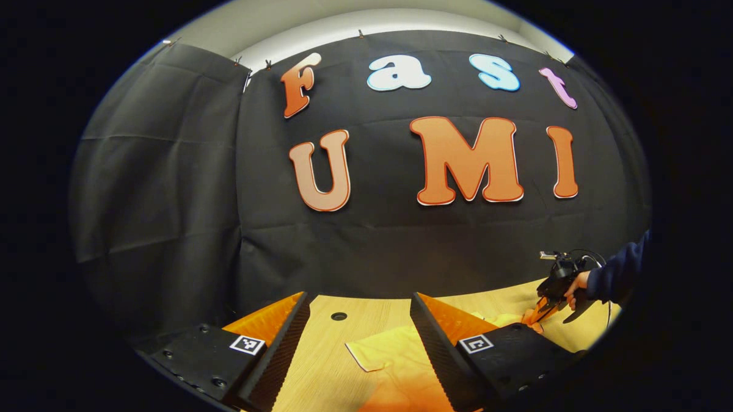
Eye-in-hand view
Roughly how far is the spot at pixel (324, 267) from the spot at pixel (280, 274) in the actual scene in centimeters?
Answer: I get 22.0 cm.
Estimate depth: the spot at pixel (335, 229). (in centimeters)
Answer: Roughly 73.7 cm from the viewpoint.
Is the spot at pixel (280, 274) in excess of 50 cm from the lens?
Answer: yes
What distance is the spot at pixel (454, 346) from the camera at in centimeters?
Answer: About 6.2 cm.
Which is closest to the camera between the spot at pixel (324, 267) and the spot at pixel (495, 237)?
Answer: The spot at pixel (495, 237) is closer.
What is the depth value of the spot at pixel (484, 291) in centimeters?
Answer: About 62.1 cm from the camera.
